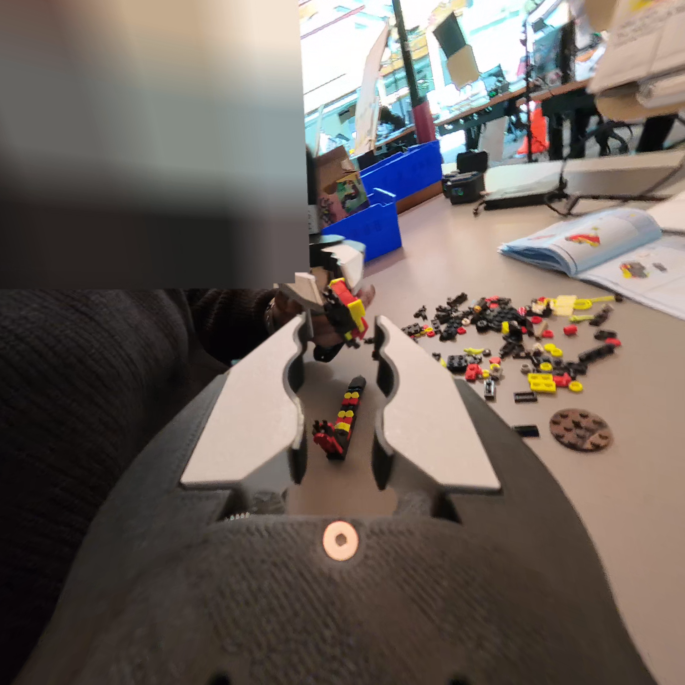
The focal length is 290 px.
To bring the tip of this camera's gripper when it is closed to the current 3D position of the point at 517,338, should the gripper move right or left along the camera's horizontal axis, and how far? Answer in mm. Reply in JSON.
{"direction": "right", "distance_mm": 170}

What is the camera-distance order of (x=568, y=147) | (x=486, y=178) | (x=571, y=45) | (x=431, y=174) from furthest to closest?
(x=568, y=147) > (x=571, y=45) > (x=431, y=174) > (x=486, y=178)

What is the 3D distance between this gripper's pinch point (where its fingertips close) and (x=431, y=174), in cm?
88.1

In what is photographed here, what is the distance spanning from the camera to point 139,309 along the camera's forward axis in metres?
0.238

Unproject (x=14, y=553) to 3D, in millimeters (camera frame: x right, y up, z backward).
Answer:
(-144, -93, -126)

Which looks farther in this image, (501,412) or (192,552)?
(501,412)

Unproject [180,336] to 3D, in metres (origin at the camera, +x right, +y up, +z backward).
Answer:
(-0.162, 0.006, -0.287)

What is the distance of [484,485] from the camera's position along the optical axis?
2.46 inches

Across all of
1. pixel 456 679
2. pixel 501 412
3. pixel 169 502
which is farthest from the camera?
pixel 501 412

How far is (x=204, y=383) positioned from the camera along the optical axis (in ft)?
1.039

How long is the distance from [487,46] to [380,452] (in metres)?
6.275

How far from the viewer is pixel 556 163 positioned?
2.172ft

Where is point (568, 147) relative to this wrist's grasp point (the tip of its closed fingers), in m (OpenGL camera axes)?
(1.886, 1.612, -2.249)

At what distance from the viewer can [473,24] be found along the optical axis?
4216 mm

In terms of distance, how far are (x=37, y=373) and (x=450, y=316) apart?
1.161ft

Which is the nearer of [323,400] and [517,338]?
[517,338]

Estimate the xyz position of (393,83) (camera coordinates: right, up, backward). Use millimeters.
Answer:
(805, 4069, -4517)

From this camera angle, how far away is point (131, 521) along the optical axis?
56 mm

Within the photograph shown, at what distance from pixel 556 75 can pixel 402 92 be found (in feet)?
12.441

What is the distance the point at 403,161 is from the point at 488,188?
243mm

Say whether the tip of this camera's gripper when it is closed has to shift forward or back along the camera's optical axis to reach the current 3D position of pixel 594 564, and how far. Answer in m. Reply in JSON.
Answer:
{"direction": "back", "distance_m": 0.102}

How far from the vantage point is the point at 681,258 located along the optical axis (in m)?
0.279

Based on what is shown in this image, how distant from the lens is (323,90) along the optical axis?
491.4cm

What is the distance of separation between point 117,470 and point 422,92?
19.236ft

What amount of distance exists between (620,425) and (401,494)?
0.204 meters

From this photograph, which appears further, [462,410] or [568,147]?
[568,147]

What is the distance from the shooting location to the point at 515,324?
0.956ft
